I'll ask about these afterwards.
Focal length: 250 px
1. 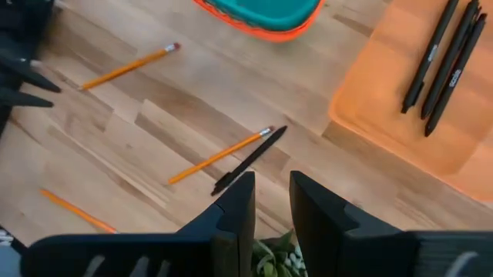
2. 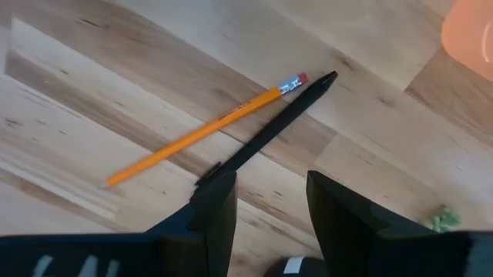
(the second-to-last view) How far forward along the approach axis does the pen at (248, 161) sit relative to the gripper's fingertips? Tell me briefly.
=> Approximately 0.219m.
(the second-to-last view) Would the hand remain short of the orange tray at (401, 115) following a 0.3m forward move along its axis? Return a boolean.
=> False
